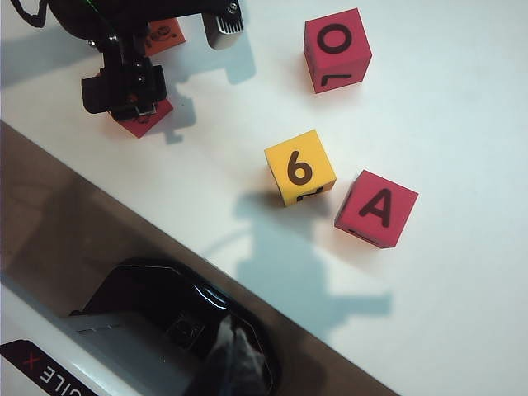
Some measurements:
Does the pink-red block at 378,205 appear on the right-hand side relative to the gripper? -> yes
Forward gap along the tool axis between gripper tips and the pink-red block at 378,205? In inches, please. -> 8.2 inches
